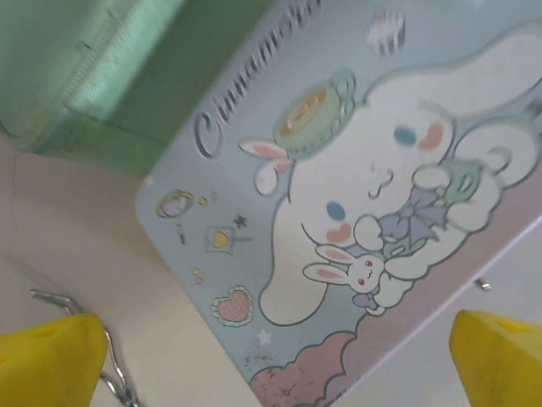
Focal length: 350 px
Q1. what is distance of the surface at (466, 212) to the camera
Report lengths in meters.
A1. About 0.106 m.

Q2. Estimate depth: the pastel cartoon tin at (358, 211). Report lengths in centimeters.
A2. About 12.2 cm.

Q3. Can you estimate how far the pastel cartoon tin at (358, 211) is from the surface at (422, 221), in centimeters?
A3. About 2.1 cm.

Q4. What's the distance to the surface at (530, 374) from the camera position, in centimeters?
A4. About 6.6 cm.

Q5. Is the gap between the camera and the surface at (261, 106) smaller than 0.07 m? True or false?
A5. False.

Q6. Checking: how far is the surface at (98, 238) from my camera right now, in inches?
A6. About 11.8 in.

